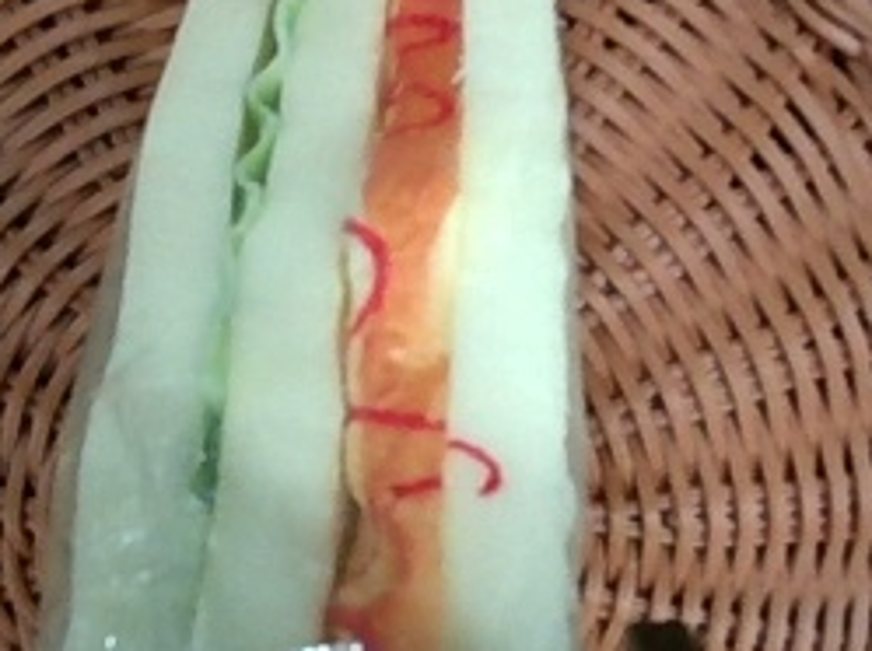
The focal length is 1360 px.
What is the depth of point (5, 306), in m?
0.215
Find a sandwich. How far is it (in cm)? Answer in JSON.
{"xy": [330, 519], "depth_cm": 13.1}
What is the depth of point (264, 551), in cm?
13.0
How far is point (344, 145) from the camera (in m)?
0.157
